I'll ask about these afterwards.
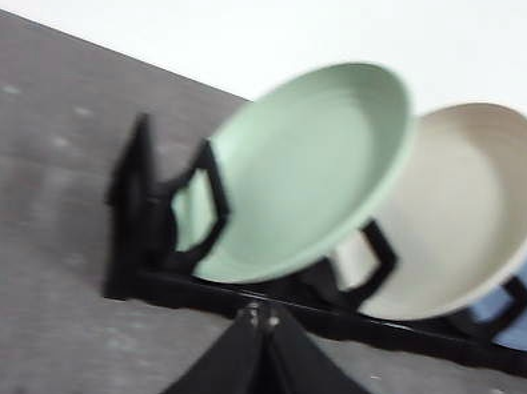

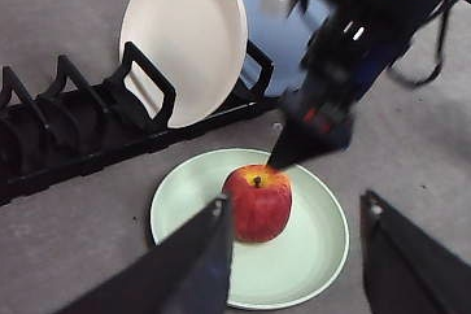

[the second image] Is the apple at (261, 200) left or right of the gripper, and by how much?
3.5 centimetres left.
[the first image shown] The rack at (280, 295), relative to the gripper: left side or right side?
Right.
